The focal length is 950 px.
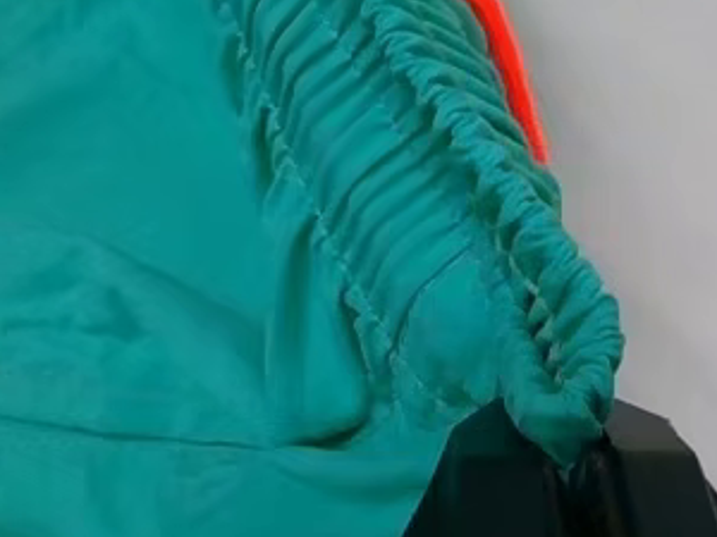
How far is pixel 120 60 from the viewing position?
20.0cm

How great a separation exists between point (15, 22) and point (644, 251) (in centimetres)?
14.1

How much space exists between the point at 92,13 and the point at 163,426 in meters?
0.095

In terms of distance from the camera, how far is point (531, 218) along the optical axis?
93 millimetres

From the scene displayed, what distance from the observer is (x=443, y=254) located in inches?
4.21

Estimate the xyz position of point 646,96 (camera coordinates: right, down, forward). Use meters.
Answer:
(0.067, -0.040, 0.215)

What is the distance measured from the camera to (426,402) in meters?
0.116

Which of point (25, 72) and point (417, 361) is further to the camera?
point (25, 72)

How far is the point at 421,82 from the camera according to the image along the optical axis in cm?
11.3

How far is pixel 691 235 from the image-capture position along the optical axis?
0.201 m

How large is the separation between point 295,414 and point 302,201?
0.033 m

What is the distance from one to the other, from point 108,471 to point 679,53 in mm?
157

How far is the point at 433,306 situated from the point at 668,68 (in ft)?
0.454

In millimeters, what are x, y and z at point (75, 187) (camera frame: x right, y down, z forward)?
(-54, -15, 192)

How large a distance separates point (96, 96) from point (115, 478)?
80 mm

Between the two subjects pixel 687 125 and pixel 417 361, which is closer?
pixel 417 361

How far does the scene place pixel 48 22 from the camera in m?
0.208

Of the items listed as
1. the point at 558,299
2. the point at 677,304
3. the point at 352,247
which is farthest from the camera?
the point at 677,304

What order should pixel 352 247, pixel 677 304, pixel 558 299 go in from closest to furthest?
pixel 558 299, pixel 352 247, pixel 677 304

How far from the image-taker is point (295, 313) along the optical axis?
0.151 metres

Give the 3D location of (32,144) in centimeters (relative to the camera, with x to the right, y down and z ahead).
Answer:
(-6.4, -2.4, 19.8)

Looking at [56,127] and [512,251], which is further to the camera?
[56,127]

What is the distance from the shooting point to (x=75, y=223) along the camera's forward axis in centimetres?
18.8
